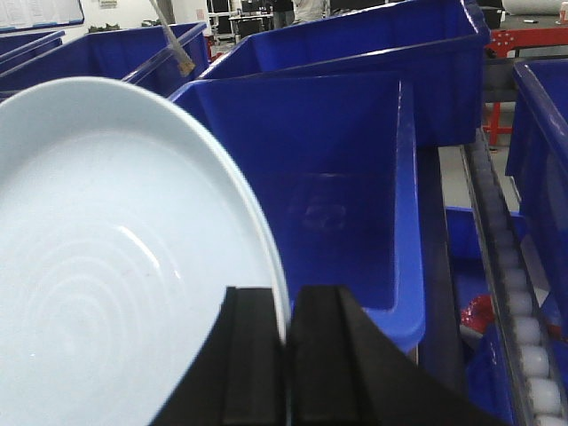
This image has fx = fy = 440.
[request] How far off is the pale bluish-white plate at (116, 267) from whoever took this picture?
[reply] Maybe 17.0 cm.
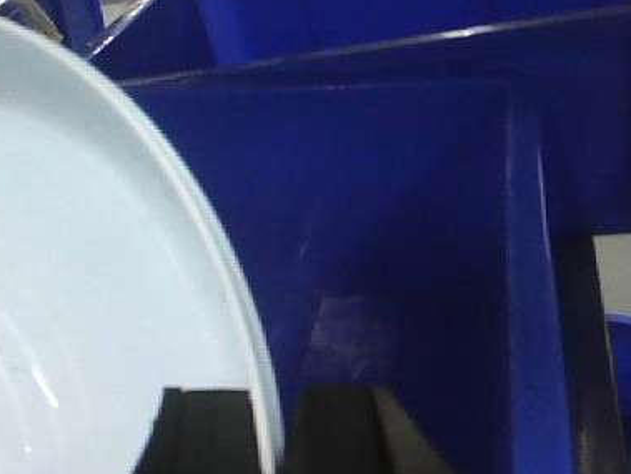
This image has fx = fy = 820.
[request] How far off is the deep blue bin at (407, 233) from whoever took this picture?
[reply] Maybe 57.6 cm.
